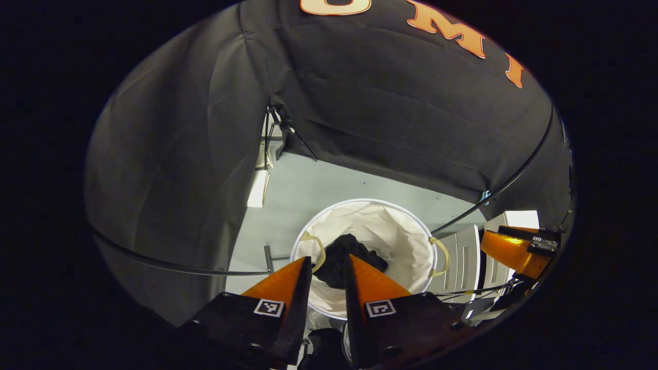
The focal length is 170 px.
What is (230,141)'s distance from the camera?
2.025ft

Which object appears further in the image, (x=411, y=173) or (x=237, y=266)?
(x=411, y=173)

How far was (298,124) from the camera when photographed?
2.766ft

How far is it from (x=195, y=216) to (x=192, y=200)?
7.9 cm

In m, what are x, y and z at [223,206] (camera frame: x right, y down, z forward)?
(-0.508, 0.113, 0.673)

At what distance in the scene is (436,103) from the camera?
515mm

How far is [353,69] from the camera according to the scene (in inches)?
19.98

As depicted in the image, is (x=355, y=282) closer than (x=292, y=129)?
Yes

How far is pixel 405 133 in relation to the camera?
71.1cm

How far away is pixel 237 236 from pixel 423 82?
1.231 metres

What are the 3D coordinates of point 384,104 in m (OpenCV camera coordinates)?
(0.247, -0.413, 0.613)

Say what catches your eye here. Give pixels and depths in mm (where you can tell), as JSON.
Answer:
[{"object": "white cabinet", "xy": [465, 257]}, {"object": "white box", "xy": [256, 187], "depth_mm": 878}, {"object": "tripod", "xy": [267, 139], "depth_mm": 857}, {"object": "crumpled black garment", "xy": [357, 251]}, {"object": "thin black rack rail", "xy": [503, 187]}, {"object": "white round laundry hamper", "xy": [390, 226]}]

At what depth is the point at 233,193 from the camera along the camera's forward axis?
0.733 m

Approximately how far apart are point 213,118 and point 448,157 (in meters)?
1.121

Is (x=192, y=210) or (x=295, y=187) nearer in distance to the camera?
(x=192, y=210)

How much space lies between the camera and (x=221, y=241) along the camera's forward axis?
67.0cm

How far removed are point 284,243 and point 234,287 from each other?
43.9 centimetres

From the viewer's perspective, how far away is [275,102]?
2.421 feet
